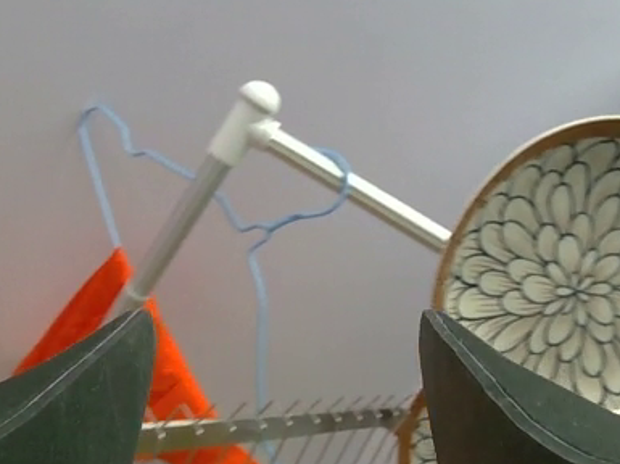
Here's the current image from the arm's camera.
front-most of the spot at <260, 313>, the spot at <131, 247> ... the spot at <131, 247>
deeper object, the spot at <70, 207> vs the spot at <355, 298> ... the spot at <355, 298>
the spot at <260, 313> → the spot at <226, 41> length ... 0.359 metres
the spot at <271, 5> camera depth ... 0.621 metres
